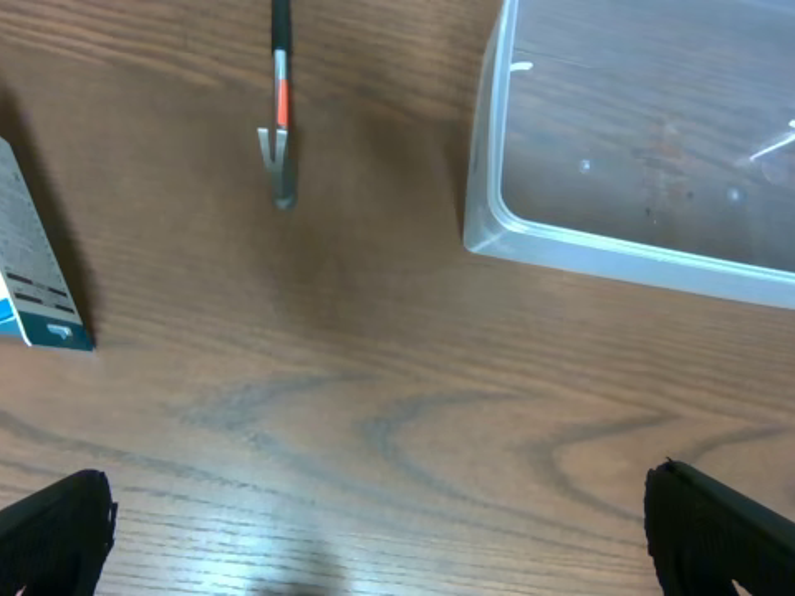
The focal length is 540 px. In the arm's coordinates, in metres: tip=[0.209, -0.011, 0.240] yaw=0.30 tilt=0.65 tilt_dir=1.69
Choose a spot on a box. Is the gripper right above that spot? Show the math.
Box: at (10, 287)
Where the gripper would land: (324, 425)
Offset right in the picture ≈ -0.158 m
Offset up in the picture ≈ 0.068 m
Picture right, in the arm's axes = (cos(yaw), sin(yaw)) = (cos(0.30), sin(0.30)) = (0.955, 0.296)
Picture up, in the arm's axes = (-sin(yaw), cos(yaw)) = (-0.296, 0.955)
Move = offset right × picture right + offset up × picture up = -0.158 × (0.955, 0.296) + 0.068 × (-0.296, 0.955) = (-0.171, 0.018) m
New position = tip + move = (0.209, -0.011) + (-0.171, 0.018) = (0.038, 0.007) m
Distance to move = √((-0.171)² + 0.018²) = 0.172 m
Lined up (within 0.02 m)? 0.172 ≥ 0.02, so no
